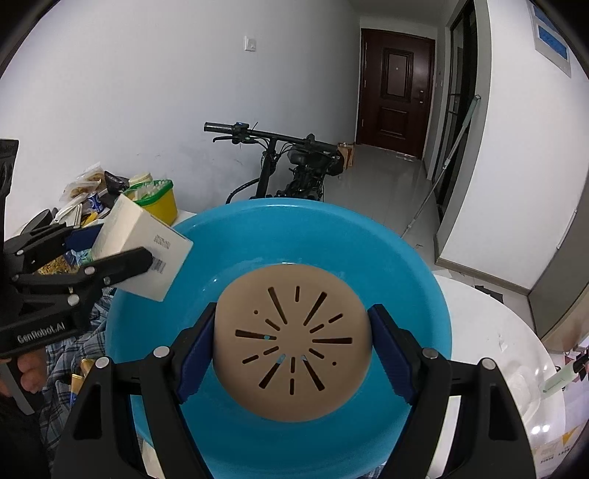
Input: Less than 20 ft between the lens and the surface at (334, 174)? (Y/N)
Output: Y.
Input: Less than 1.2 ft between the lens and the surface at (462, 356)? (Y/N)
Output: Y.
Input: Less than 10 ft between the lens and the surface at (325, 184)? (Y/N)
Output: Y.
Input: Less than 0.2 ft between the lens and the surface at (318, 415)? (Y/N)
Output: N.
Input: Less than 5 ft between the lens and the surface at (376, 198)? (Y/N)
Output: N.
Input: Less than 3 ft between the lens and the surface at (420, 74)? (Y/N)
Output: N.
